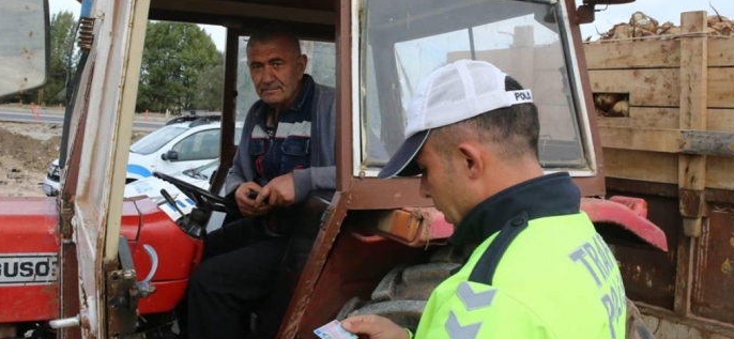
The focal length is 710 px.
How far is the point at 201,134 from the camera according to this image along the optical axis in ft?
34.2

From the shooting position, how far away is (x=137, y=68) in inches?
63.4

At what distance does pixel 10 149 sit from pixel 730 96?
616 inches

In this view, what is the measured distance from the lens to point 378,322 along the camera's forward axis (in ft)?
4.92

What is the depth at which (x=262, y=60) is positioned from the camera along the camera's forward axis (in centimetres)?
286

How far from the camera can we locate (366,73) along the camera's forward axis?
218cm

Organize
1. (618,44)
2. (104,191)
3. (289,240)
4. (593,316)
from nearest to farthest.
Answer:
(593,316)
(104,191)
(289,240)
(618,44)

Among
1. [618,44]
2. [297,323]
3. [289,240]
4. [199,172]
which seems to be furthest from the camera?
[199,172]

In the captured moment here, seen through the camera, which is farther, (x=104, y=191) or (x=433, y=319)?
(x=104, y=191)

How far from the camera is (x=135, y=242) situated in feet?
7.82

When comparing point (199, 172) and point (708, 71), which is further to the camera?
point (199, 172)

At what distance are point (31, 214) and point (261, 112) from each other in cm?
102

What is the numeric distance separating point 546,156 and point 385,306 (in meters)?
0.85

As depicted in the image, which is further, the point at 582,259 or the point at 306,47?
the point at 306,47

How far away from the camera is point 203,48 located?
32.2 feet

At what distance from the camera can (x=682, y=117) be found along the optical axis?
4.07m

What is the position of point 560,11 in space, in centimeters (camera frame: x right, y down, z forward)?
(70, -57, 255)

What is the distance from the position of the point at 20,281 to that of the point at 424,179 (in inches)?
64.2

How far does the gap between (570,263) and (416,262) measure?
1311 millimetres

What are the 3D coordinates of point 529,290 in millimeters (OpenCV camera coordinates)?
(232, 173, 1019)

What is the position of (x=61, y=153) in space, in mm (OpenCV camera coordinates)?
(-1097, -58, 2530)

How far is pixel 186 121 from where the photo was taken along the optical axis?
1149 cm

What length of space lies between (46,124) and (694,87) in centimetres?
2190
